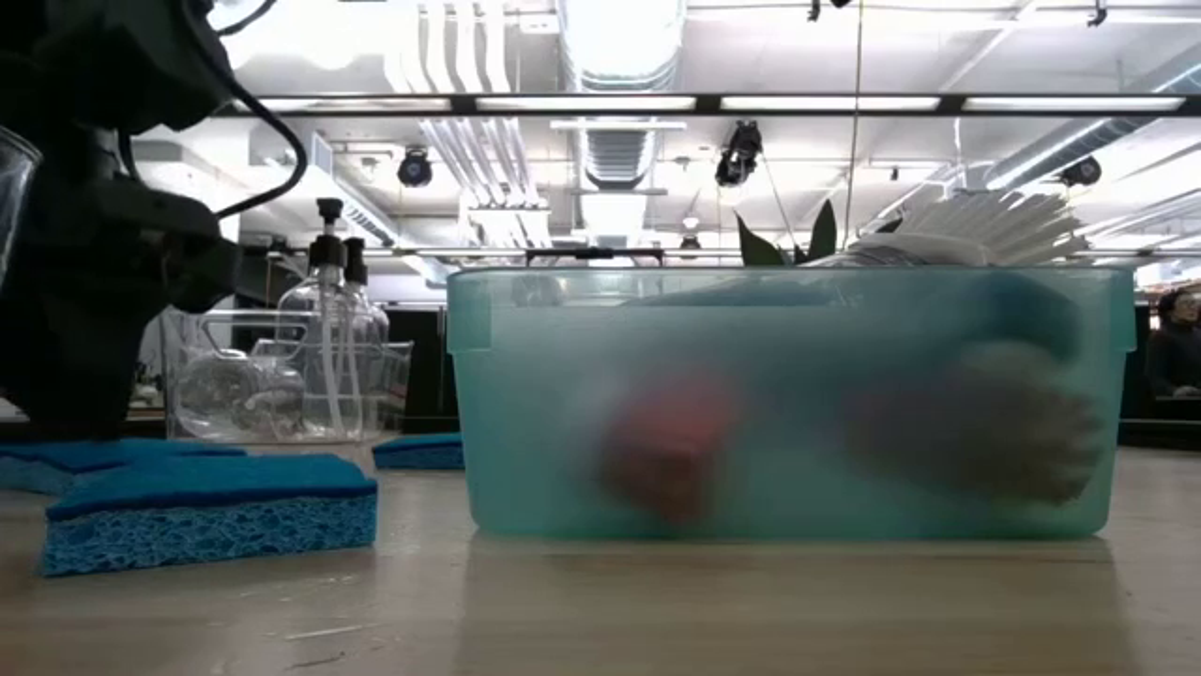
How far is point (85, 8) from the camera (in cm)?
28.3
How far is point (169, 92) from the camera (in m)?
0.301
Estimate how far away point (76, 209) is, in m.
0.248
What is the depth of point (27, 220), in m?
0.289
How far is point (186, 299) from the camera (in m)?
0.373
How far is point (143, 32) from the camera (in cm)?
28.1
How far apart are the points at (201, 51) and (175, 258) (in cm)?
11.0
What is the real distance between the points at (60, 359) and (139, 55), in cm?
14.3
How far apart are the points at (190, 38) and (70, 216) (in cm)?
11.6
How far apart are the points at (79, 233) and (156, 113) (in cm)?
9.8
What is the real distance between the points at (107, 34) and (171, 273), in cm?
12.5
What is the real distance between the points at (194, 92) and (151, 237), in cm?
9.0
